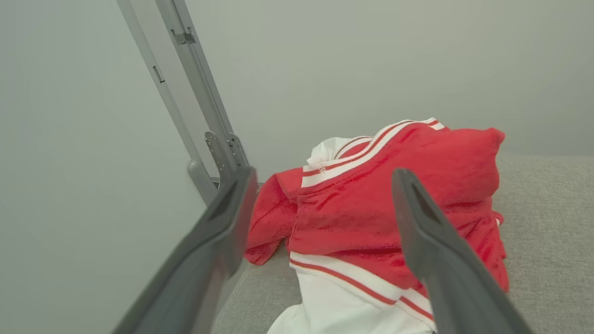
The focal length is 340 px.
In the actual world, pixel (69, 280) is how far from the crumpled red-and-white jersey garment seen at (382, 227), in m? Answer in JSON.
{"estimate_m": 0.544}
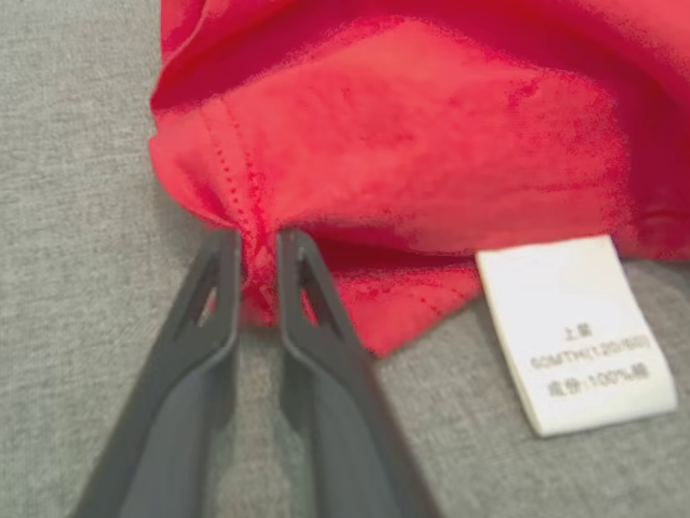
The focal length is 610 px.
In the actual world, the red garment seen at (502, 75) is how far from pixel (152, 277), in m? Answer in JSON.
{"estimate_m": 0.077}
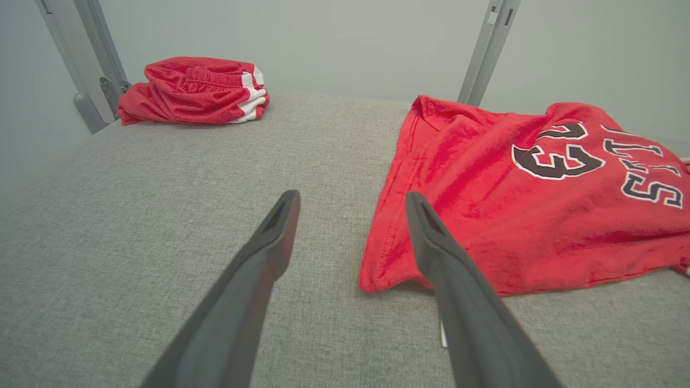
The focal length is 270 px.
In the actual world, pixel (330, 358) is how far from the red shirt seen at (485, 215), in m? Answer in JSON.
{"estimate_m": 0.162}
